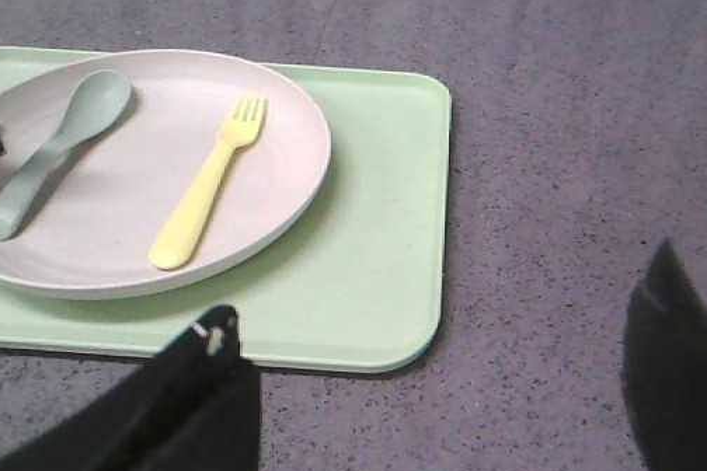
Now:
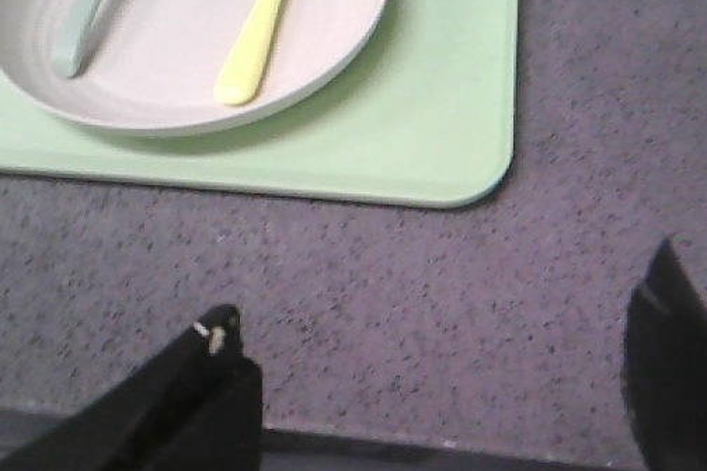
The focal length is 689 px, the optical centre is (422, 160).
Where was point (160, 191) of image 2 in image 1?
[81, 360]
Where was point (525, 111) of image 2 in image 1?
[453, 277]
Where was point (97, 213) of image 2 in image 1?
[11, 386]
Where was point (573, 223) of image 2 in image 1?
[499, 388]
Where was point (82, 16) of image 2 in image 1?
[24, 183]
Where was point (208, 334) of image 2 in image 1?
on the gripper
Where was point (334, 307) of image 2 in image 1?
out of view
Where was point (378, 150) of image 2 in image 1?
[308, 315]
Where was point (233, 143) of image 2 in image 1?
[163, 309]
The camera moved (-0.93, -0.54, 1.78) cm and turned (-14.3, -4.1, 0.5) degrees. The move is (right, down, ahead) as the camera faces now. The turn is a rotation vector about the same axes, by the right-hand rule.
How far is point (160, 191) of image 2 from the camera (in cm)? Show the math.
In image 1: (81, 360)
Lens distortion: small
Corrected for the turn = (81, 360) rotated by (14.3, 4.1, -0.5) degrees = (153, 182)
Parallax in y = 182 - 191 = -9 px, too small to triangulate
Depth ≈ 34.2 cm
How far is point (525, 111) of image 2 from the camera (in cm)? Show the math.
In image 1: (453, 277)
Lens distortion: small
Corrected for the turn = (453, 277) rotated by (14.3, 4.1, -0.5) degrees = (503, 103)
Parallax in x = 503 - 525 = -22 px
Pixels from centre = 503 - 422 = 81 px
Depth = (focal length × move right - pixels from centre × move ahead) / parallax = (689 × (-0.93) - 81 × 1.78) / (-22) = (-640.77 - 144.18) / (-22) = -784.95 / (-22) = 35.7 cm
